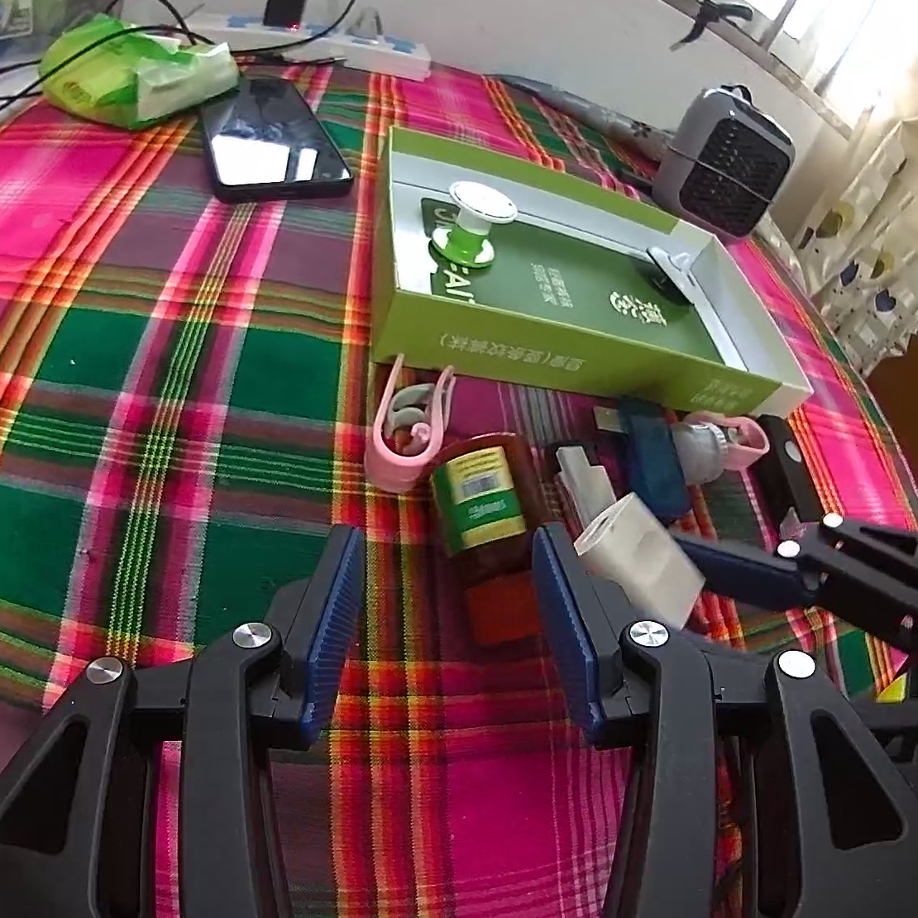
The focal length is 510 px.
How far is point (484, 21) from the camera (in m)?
0.471
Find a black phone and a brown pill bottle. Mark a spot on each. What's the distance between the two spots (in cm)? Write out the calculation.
Black phone: pixel (264, 139), depth: about 24.8 cm
Brown pill bottle: pixel (489, 501), depth: about 13.4 cm
Offset across the image: about 21.0 cm
Depth offset = 24.8 - 13.4 = 11.4 cm
Total distance = sqrt(offset across the image^2 + depth offset^2) = sqrt(21.0^2 + 11.4^2) = 23.9 cm
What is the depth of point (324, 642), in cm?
7.9
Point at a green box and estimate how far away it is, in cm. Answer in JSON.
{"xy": [567, 307], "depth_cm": 24.7}
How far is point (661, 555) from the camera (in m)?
0.138
